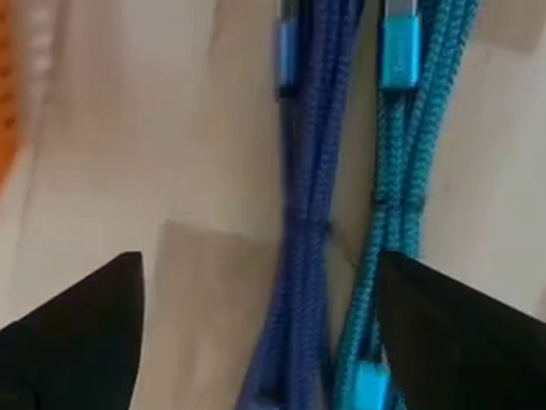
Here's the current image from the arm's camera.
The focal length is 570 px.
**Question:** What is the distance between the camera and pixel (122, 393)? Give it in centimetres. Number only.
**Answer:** 9.0

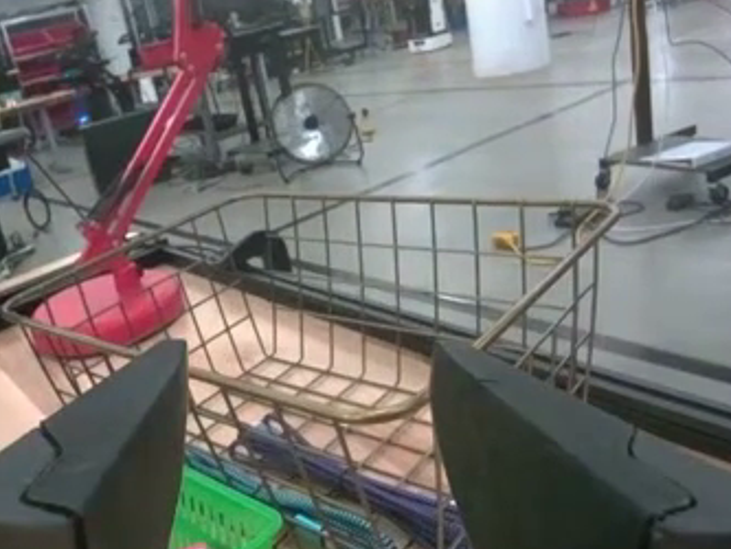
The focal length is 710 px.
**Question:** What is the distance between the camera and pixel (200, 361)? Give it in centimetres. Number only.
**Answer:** 56.3

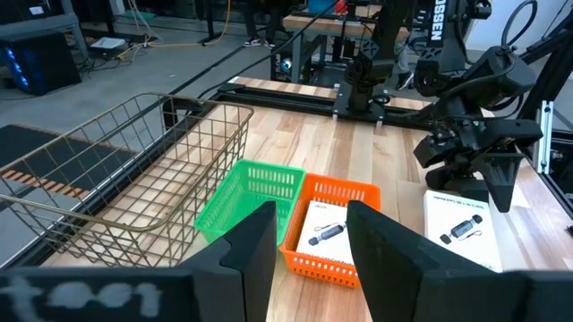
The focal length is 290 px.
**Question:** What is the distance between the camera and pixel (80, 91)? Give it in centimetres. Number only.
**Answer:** 294.0

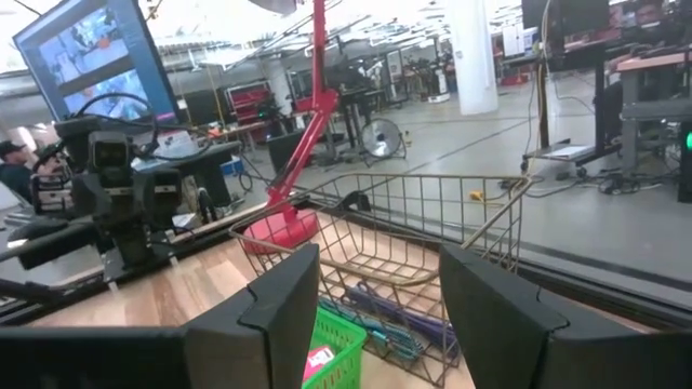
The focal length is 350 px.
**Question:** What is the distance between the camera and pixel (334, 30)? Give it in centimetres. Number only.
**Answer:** 486.0

